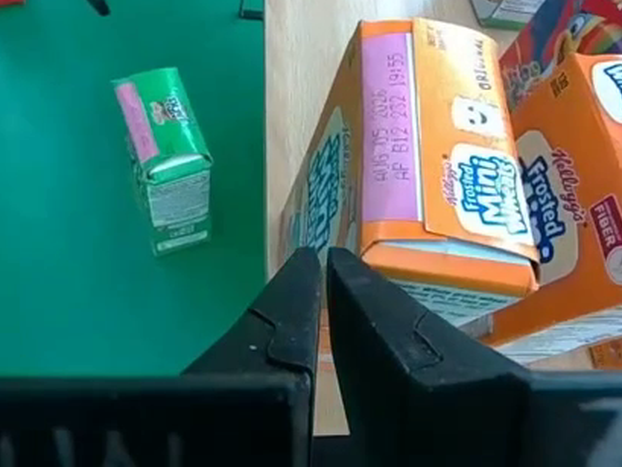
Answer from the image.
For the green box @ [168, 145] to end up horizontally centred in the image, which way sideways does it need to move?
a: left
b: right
b
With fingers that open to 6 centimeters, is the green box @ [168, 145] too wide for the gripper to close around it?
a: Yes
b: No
b
